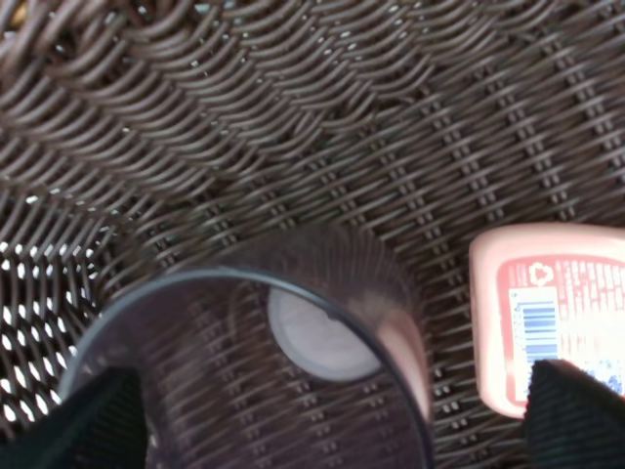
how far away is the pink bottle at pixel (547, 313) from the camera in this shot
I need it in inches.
About 6.3 in.
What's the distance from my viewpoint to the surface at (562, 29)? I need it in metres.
0.188 m or so.
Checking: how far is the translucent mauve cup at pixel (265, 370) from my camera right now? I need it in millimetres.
About 207 mm.
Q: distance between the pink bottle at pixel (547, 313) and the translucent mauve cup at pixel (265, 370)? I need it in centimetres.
Around 9.7 cm.
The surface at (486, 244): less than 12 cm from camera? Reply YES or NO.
NO.
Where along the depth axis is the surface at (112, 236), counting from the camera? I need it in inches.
Estimated at 8.6 in.
